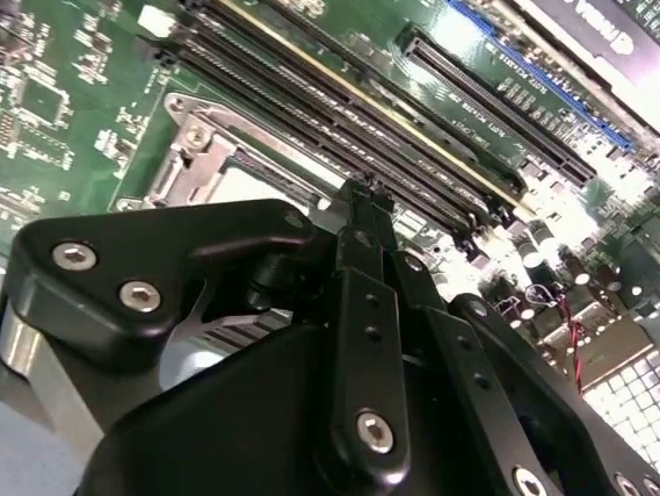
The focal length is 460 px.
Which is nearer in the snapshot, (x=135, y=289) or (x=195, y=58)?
(x=135, y=289)

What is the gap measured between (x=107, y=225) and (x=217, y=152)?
0.102 metres

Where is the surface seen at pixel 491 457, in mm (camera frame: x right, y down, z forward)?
(24, 31, 68)

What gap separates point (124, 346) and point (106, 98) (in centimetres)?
13.9

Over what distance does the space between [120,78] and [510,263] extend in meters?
0.182

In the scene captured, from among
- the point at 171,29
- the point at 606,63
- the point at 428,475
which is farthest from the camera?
the point at 171,29

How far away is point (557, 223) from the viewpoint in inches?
7.82

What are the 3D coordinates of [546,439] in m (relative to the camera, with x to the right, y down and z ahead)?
(0.044, 0.039, 0.094)

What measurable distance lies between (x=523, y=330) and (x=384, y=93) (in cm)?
13.9

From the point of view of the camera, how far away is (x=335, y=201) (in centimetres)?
15.3

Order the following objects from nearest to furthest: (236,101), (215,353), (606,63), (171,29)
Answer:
(606,63)
(171,29)
(236,101)
(215,353)

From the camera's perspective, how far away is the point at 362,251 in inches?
4.56

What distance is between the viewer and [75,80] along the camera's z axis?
16.9cm

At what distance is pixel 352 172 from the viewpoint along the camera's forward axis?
18.5cm

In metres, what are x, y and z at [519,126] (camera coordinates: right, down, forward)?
(0.068, -0.044, 0.164)

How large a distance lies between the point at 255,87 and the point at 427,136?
0.067m

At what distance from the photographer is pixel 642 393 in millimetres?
188

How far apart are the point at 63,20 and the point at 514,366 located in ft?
0.592

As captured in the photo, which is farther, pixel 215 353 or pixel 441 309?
pixel 215 353

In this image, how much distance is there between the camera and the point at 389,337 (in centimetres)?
8.5

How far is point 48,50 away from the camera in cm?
16.3

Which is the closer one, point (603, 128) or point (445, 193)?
point (603, 128)

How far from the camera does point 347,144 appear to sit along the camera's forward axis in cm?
17.9
